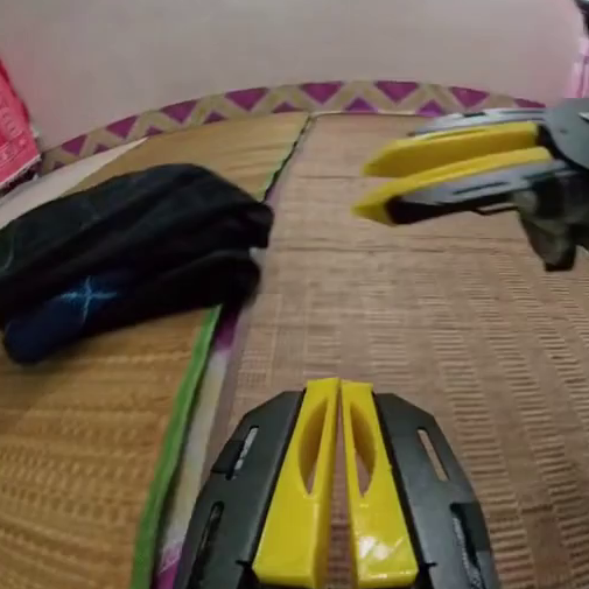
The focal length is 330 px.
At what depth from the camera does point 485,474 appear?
170mm

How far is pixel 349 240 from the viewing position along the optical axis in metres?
0.423

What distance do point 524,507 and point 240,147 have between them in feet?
3.370

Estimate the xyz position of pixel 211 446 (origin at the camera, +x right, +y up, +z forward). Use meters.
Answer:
(-0.060, -0.100, 0.208)

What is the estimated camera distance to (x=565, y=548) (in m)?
0.114

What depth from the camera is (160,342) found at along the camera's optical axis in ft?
0.990

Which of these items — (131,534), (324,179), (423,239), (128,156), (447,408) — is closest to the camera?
(131,534)

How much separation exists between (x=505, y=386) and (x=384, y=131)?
42.17 inches

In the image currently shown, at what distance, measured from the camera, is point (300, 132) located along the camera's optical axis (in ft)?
3.464

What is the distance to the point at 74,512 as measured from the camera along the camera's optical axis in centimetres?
17.1

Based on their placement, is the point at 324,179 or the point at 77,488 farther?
the point at 324,179

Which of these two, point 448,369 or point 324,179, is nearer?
point 448,369

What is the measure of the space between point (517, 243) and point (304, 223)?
30.3 cm

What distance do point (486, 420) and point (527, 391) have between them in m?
0.052

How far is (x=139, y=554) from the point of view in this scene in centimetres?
14.6

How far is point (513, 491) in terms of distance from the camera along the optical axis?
0.155 m

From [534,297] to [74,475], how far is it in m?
0.470

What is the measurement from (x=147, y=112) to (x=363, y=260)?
5.800ft

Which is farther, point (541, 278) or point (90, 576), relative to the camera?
point (541, 278)

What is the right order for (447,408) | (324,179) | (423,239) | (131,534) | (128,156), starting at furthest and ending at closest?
1. (128,156)
2. (324,179)
3. (423,239)
4. (447,408)
5. (131,534)

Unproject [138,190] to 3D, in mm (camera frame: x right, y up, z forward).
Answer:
(-194, 135, 390)

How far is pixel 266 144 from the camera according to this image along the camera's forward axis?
93.4 cm

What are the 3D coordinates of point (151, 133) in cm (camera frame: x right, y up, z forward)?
(-77.2, 88.3, 163.2)
